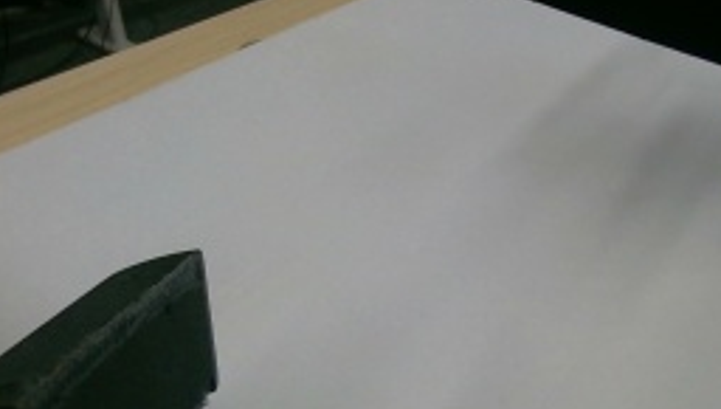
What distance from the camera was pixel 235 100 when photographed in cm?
46.1

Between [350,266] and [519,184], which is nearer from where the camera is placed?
[350,266]

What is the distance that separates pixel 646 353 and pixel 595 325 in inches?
1.14

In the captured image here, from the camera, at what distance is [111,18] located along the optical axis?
186.1 centimetres

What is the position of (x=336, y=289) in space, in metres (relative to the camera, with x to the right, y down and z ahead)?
(-0.011, 0.044, 0.324)

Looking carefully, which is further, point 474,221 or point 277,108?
point 277,108

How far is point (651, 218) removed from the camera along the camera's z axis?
37.4cm

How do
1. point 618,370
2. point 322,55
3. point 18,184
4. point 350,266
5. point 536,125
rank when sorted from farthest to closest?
point 322,55, point 536,125, point 18,184, point 350,266, point 618,370

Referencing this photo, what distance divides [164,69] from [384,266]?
0.30 m

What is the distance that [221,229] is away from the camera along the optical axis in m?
0.36

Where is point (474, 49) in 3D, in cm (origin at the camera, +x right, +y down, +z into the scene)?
(10.3, -13.9, 54.4)

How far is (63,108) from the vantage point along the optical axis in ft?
1.58

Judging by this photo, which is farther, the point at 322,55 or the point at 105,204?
the point at 322,55

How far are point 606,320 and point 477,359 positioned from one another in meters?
0.08

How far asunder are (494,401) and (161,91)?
1.074ft

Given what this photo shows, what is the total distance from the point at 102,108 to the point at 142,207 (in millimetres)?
151

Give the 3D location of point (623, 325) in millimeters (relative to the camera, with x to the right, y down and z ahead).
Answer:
(140, 64, 306)

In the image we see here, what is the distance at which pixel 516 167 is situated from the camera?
410 millimetres

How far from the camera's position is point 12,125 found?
18.21 inches

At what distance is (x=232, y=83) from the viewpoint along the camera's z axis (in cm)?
47.9

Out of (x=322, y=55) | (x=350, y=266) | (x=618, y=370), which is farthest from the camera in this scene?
(x=322, y=55)

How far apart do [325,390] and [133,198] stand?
0.17 meters

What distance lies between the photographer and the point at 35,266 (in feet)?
1.09
